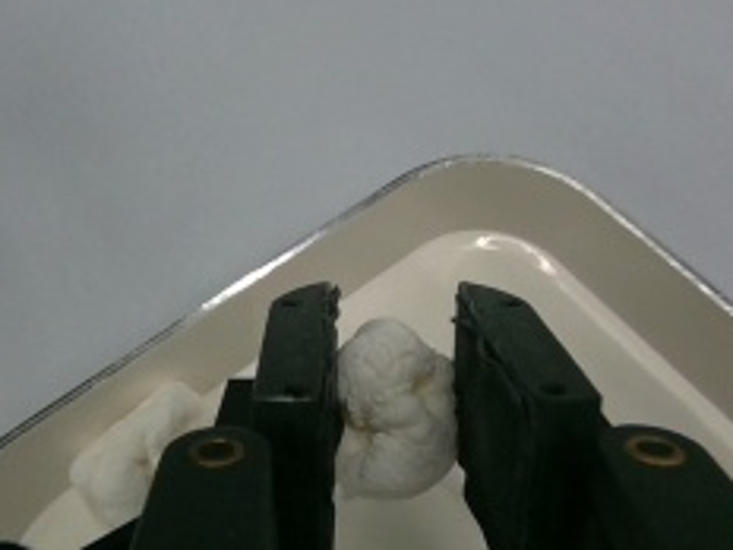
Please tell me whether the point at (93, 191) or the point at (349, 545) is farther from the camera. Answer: the point at (93, 191)
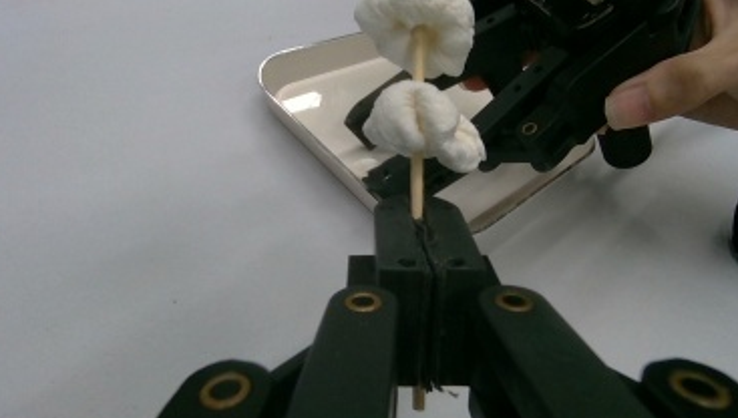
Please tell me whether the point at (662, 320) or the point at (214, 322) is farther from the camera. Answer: the point at (662, 320)
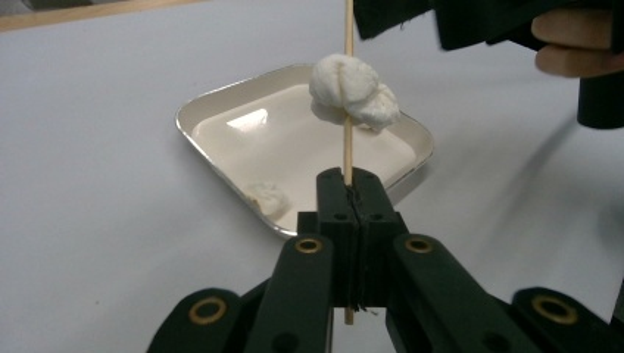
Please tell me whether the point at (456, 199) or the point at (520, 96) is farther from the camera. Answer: the point at (520, 96)
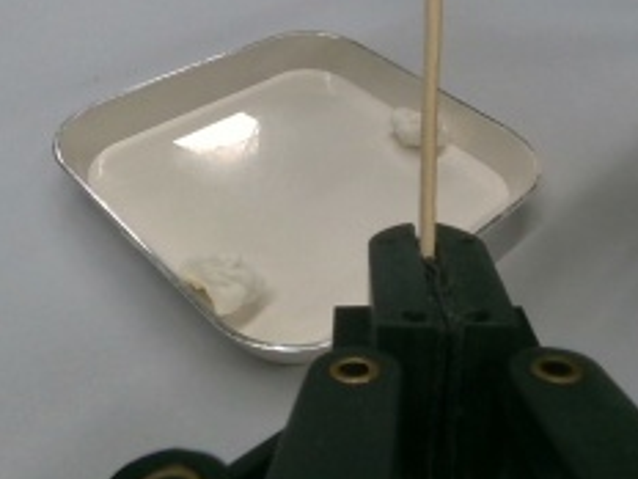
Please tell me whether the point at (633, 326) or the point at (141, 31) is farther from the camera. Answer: the point at (141, 31)
